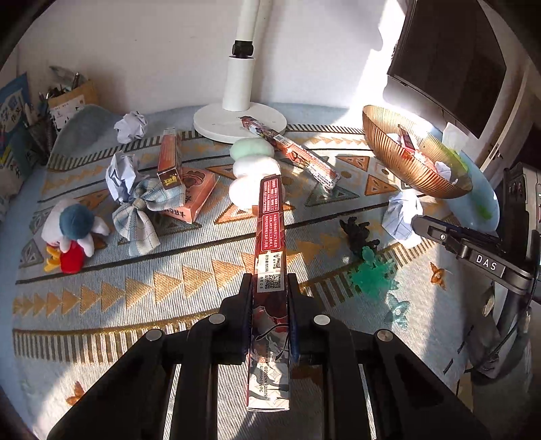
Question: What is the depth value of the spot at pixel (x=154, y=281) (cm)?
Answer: Around 14.9 centimetres

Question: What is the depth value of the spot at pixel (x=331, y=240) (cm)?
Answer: Around 20.5 centimetres

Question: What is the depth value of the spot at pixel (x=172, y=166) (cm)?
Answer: Around 15.9 centimetres

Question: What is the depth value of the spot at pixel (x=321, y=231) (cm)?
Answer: Around 21.0 centimetres

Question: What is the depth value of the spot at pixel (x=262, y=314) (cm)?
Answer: Around 9.4 centimetres

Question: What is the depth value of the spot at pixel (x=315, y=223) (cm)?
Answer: Around 21.5 centimetres

